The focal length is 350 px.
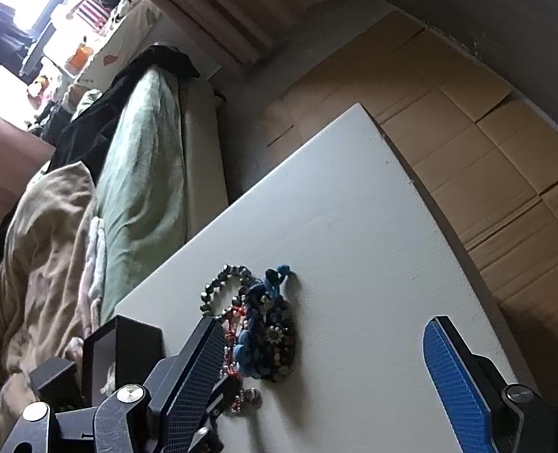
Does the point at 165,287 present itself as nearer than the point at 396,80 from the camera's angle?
Yes

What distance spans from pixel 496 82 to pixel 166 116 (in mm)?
923

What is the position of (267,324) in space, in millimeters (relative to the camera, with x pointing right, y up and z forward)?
(-9, -72, 257)

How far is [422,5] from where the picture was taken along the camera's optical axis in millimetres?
829

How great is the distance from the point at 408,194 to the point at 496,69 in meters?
0.726

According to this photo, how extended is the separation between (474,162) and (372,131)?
0.514m

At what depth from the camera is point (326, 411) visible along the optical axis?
21.0 centimetres

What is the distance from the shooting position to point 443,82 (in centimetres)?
80.5

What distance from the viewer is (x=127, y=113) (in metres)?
0.999

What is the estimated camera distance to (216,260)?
35.7 centimetres

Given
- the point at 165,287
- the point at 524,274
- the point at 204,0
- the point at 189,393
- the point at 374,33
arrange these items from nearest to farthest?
the point at 189,393
the point at 165,287
the point at 524,274
the point at 374,33
the point at 204,0

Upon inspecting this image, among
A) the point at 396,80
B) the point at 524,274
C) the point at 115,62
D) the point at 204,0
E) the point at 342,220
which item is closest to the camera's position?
the point at 342,220

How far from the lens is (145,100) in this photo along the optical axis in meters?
0.986

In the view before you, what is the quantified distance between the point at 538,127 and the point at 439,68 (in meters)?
0.355

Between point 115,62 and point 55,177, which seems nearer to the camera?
point 55,177

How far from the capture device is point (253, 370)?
242 mm

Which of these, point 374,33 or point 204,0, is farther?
point 204,0

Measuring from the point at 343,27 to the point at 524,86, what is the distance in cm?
84.6

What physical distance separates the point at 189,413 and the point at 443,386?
0.073 metres

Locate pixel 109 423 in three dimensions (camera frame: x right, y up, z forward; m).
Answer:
(-0.041, -0.044, 0.066)

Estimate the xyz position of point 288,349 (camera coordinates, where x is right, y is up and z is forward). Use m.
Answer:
(0.005, -0.090, 0.249)

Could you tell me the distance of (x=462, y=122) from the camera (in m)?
0.722

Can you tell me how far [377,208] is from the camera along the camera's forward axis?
0.810 feet
